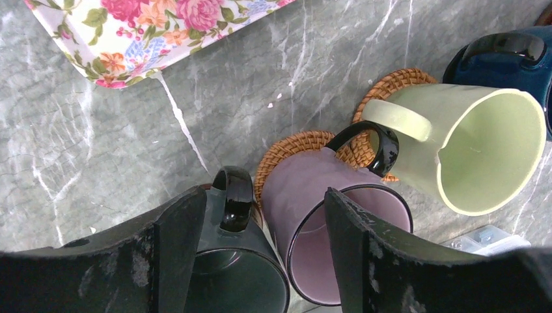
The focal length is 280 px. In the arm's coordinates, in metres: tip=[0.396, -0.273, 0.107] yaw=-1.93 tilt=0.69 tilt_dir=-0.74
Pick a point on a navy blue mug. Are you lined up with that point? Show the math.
Navy blue mug: pixel (504, 61)
Spot straight below the gripper: (236, 151)
Error right in the image ≈ 0.200 m
Error up in the image ≈ 0.075 m
Image right, in the arm's axes = (cos(yaw), sin(yaw)) = (cos(-1.93), sin(-1.93)) = (-0.352, -0.936)
Image up, in the arm's axes = (-sin(yaw), cos(yaw)) = (0.936, -0.352)
Move = error right * image right + error up * image up = 0.200 * (-0.352, -0.936) + 0.075 * (0.936, -0.352) = (0.000, -0.214) m
Target = tip + move = (0.396, -0.273) + (0.000, -0.214) = (0.396, -0.487) m
Distance to move = sqrt(0.000^2 + (-0.214)^2) = 0.214 m
Lined up (within 0.02 m)? 0.214 >= 0.02, so no
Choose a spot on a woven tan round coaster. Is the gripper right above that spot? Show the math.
Woven tan round coaster: pixel (405, 77)
Spot straight below the gripper: (236, 151)
Error right in the image ≈ 0.152 m
Error up in the image ≈ 0.062 m
Image right, in the arm's axes = (cos(yaw), sin(yaw)) = (cos(-1.93), sin(-1.93)) = (-0.352, -0.936)
Image up, in the arm's axes = (-sin(yaw), cos(yaw)) = (0.936, -0.352)
Move = error right * image right + error up * image up = 0.152 * (-0.352, -0.936) + 0.062 * (0.936, -0.352) = (0.005, -0.164) m
Target = tip + move = (0.396, -0.273) + (0.005, -0.164) = (0.401, -0.437) m
Distance to move = sqrt(0.005^2 + (-0.164)^2) = 0.164 m
Lined up (within 0.02 m)? 0.164 >= 0.02, so no
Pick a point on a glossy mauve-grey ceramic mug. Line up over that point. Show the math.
Glossy mauve-grey ceramic mug: pixel (311, 171)
Spot straight below the gripper: (236, 151)
Error right in the image ≈ 0.044 m
Error up in the image ≈ -0.003 m
Image right, in the arm's axes = (cos(yaw), sin(yaw)) = (cos(-1.93), sin(-1.93)) = (-0.352, -0.936)
Image up, in the arm's axes = (-sin(yaw), cos(yaw)) = (0.936, -0.352)
Move = error right * image right + error up * image up = 0.044 * (-0.352, -0.936) + (-0.003) * (0.936, -0.352) = (-0.018, -0.040) m
Target = tip + move = (0.396, -0.273) + (-0.018, -0.040) = (0.378, -0.313) m
Distance to move = sqrt((-0.018)^2 + (-0.040)^2) = 0.044 m
Lined up already (within 0.02 m)? 0.044 >= 0.02, so no
